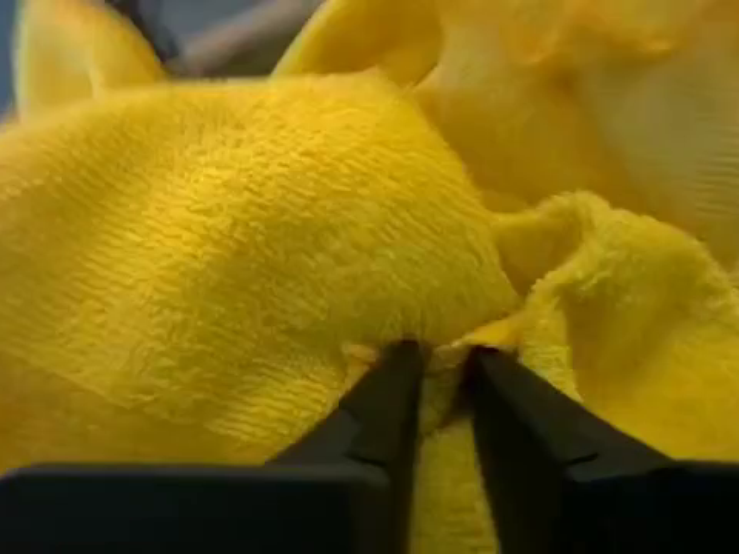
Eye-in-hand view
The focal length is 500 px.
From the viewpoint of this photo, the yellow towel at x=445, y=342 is 4 in away.
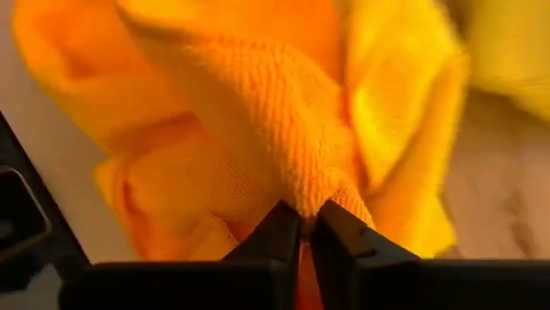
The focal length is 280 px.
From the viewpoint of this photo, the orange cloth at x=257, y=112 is 3 in away.
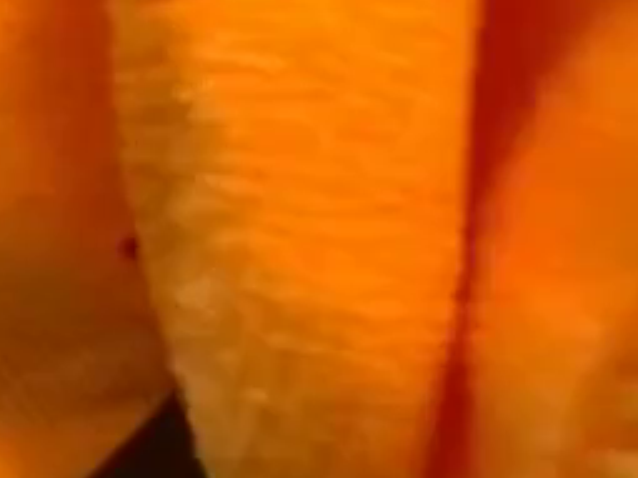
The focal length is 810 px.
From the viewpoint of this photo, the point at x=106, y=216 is 4 in away.
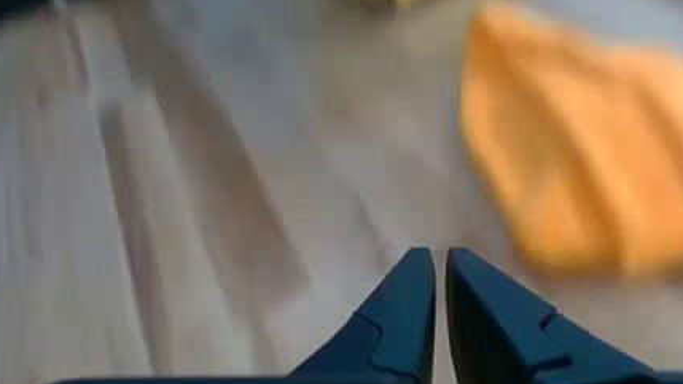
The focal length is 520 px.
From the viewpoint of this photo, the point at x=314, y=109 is 14 in away.
